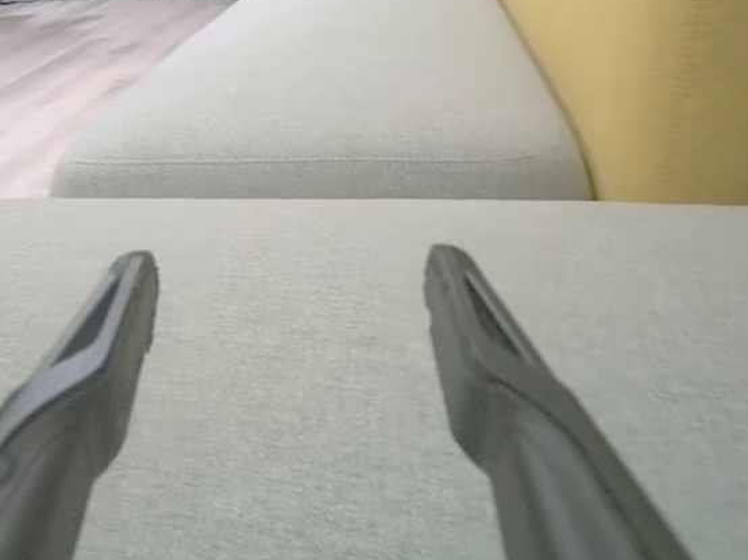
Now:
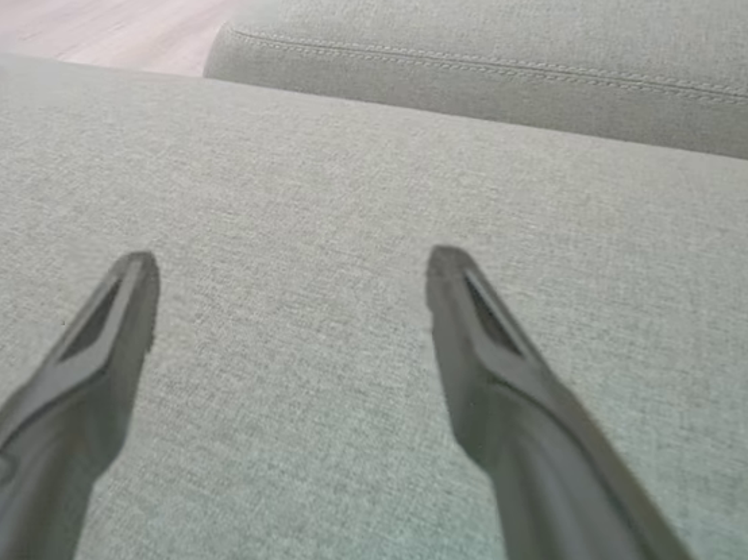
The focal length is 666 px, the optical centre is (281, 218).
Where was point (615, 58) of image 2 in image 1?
[348, 148]
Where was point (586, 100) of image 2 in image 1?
[335, 178]
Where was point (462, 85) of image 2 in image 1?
[251, 179]
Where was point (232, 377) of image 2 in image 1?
hidden
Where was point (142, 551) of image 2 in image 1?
hidden
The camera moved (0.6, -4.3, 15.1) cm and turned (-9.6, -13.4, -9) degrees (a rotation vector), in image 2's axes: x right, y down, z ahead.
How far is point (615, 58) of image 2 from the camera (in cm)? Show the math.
In image 1: (348, 148)
Lens distortion: small
Without the rotation = (348, 148) rotated by (9.6, 13.4, 9) degrees = (538, 50)
Disparity in x = 538 - 615 = -77 px
Pixels from centre = 538 - 281 = 257 px
Depth = (focal length * move right - pixels from centre * move ahead) / disparity = (666 * 0.6 - 257 * 15.1) / (-77) = (399.6 - 3880.7) / (-77) = -3481.1 / (-77) = 45.2 cm
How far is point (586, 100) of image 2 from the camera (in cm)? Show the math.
In image 1: (335, 178)
Lens distortion: small
Without the rotation = (335, 178) rotated by (9.6, 13.4, 9) degrees = (516, 81)
Disparity in x = 516 - 586 = -70 px
Pixels from centre = 516 - 281 = 235 px
Depth = (focal length * move right - pixels from centre * move ahead) / disparity = (666 * 0.6 - 235 * 15.1) / (-70) = (399.6 - 3548.5) / (-70) = -3148.9 / (-70) = 45.0 cm
